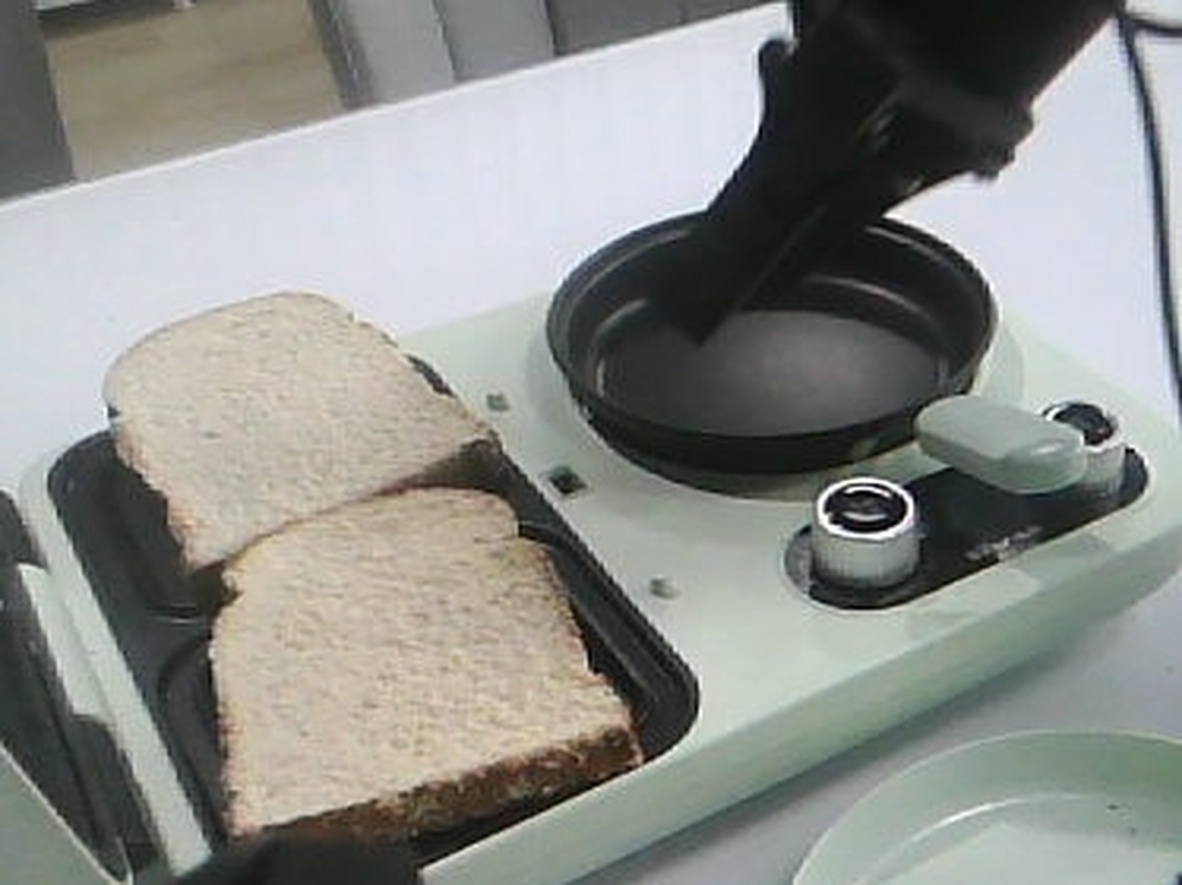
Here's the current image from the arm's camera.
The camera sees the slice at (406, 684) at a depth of 0.440 metres.
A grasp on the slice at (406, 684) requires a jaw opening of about 0.101 metres.
